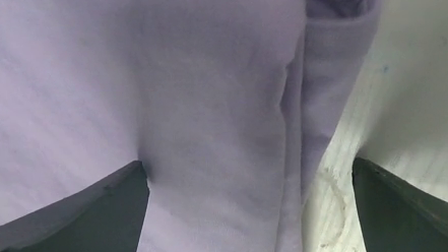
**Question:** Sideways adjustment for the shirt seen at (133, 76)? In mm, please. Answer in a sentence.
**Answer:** The side-to-side move that centers the gripper on the shirt seen at (133, 76) is 42 millimeters left.

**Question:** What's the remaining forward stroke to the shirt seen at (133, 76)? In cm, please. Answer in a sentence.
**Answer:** The forward distance from the fingertips along the tool axis to the shirt seen at (133, 76) is 2.2 centimeters.

